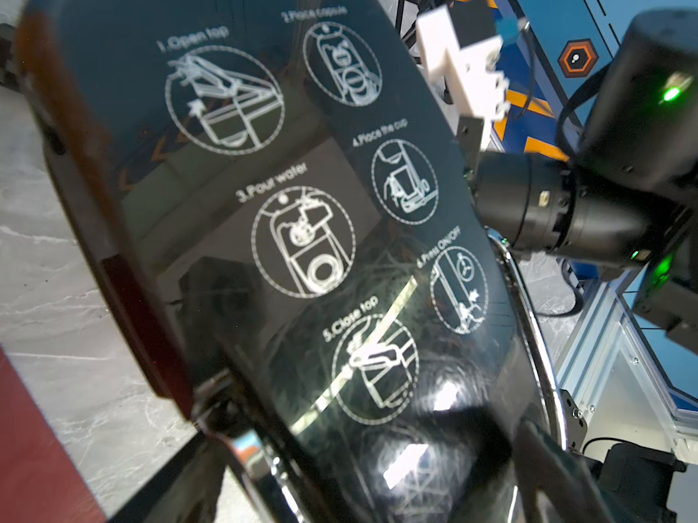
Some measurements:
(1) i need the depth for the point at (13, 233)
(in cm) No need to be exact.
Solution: Approximately 25 centimeters.
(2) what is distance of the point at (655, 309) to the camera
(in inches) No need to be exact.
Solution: Approximately 7 inches.
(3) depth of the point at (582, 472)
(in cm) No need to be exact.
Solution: Approximately 7 centimeters.
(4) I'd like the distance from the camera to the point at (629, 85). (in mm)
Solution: Approximately 147 millimeters.
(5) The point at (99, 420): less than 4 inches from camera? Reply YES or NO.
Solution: NO.
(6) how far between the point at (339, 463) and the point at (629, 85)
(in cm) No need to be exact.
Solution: Approximately 19 centimeters.
